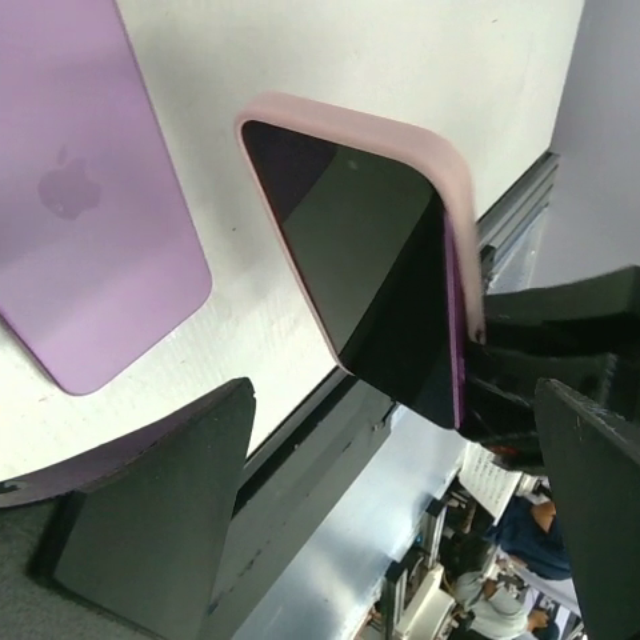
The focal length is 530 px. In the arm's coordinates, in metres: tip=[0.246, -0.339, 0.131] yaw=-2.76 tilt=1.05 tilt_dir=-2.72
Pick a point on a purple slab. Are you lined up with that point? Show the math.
Purple slab: at (78, 200)
Spot straight below the gripper: (124, 259)
Gap right in the picture: about -0.004 m
Gap up in the picture: about 0.027 m
Picture right, in the arm's axes = (cos(yaw), sin(yaw)) = (cos(-2.76), sin(-2.76)) = (-0.928, -0.372)
Picture up, in the arm's axes = (-sin(yaw), cos(yaw)) = (0.372, -0.928)
Move = gap right * picture right + gap up * picture up = -0.004 * (-0.928, -0.372) + 0.027 * (0.372, -0.928) = (0.014, -0.024) m
Target = tip + move = (0.246, -0.339) + (0.014, -0.024) = (0.260, -0.363) m
Length of the move = sqrt(0.014^2 + (-0.024)^2) = 0.028 m
Lined up (within 0.02 m)? 0.028 >= 0.02, so no
